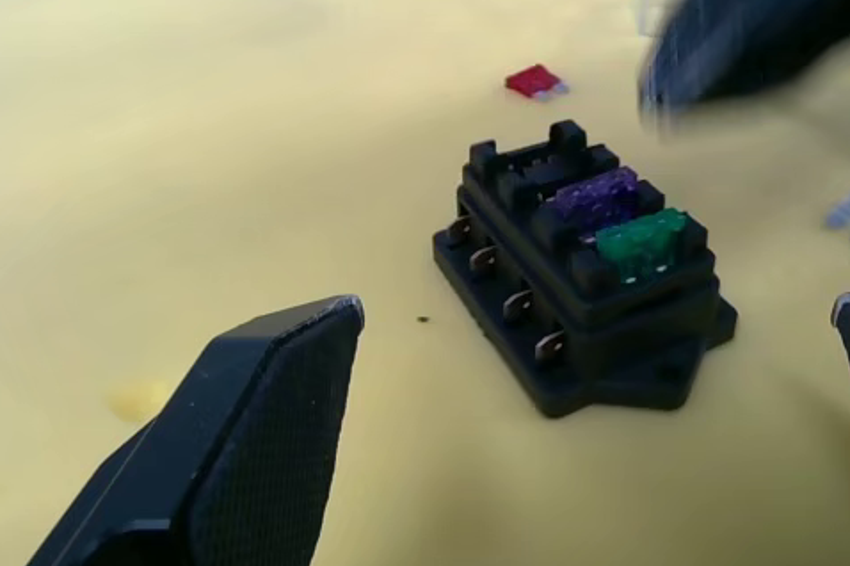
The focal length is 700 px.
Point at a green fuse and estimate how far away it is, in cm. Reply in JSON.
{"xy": [642, 241], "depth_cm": 14.8}
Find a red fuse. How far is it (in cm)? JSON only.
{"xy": [536, 80], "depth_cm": 27.3}
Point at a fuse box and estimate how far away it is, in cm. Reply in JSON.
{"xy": [582, 278], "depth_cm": 14.8}
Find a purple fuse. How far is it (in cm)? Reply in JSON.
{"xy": [593, 198], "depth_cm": 15.7}
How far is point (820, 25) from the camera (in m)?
0.134
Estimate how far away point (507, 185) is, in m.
0.169
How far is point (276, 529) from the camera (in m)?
0.070
